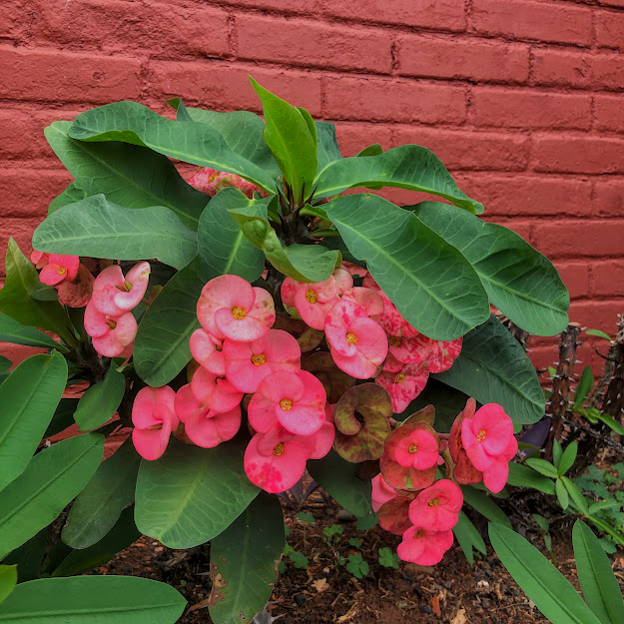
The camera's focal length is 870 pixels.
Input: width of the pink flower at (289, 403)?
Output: 51 millimeters
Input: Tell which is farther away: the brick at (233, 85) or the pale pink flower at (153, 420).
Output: the brick
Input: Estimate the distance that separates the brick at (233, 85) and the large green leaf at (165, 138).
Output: 484 millimeters
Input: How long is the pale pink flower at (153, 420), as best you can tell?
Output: 48 millimeters
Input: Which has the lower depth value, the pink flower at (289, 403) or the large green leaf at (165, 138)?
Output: the pink flower
